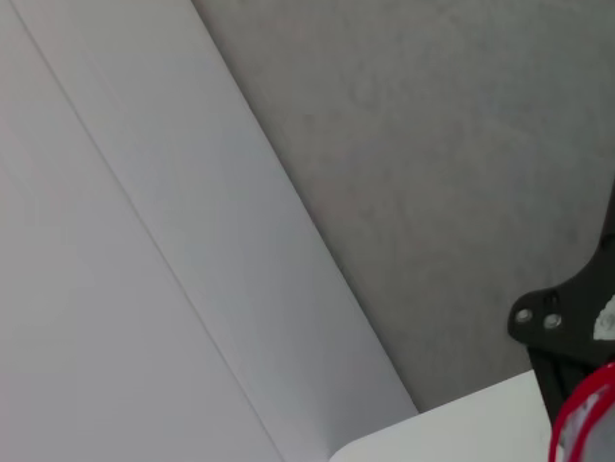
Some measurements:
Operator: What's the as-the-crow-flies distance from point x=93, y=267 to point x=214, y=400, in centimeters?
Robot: 15.4 cm.
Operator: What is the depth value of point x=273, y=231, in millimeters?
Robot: 891 mm.
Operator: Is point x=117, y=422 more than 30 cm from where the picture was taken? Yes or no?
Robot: Yes.
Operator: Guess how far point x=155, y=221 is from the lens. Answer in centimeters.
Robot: 70.4 cm.
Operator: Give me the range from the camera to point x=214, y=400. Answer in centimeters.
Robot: 67.4 cm.
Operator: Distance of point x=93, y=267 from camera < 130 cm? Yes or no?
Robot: Yes.
